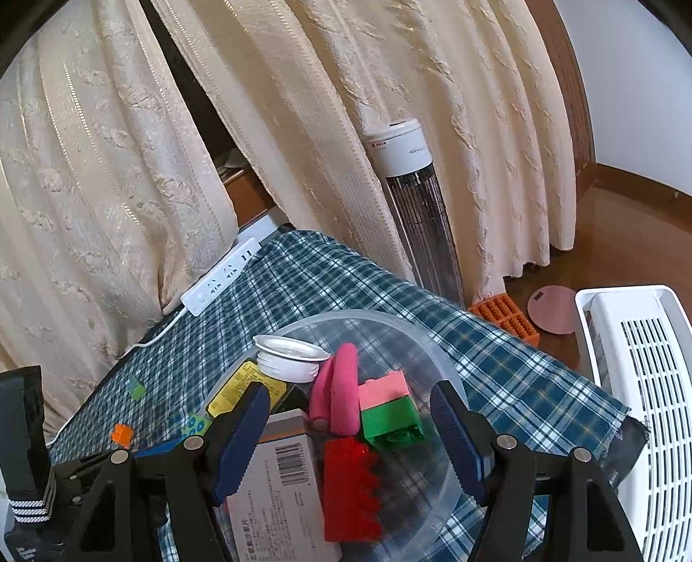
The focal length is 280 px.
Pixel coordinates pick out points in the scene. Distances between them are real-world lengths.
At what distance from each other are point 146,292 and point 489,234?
903 millimetres

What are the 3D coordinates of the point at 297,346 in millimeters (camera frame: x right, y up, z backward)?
(-38, -50, -213)

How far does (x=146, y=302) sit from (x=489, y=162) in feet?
3.260

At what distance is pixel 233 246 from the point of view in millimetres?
523

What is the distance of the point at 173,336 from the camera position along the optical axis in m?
0.457

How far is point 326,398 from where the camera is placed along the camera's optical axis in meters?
0.191

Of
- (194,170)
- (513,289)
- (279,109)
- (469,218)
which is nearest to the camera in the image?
(194,170)

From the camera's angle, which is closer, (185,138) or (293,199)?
(185,138)

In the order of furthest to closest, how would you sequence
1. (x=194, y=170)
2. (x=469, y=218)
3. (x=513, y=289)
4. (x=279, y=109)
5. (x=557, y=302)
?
(x=513, y=289) > (x=557, y=302) > (x=469, y=218) > (x=279, y=109) > (x=194, y=170)

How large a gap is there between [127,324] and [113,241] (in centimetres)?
20.1

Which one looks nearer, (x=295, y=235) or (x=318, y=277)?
(x=318, y=277)

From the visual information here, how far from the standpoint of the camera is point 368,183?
49.7 cm

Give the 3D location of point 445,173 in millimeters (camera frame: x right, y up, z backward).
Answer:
(275, 308, -724)

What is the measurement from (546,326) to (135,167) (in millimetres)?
1351

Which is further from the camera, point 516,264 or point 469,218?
point 516,264

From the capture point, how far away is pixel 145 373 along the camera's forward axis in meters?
0.401

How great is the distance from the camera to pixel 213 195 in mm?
437

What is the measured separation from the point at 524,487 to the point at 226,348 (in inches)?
14.02

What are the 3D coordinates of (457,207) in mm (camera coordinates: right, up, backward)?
(324, 223, -768)

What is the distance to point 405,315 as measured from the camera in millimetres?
246

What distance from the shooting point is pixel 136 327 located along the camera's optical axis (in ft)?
1.666

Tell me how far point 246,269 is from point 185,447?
1.561 ft

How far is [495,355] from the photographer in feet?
0.574
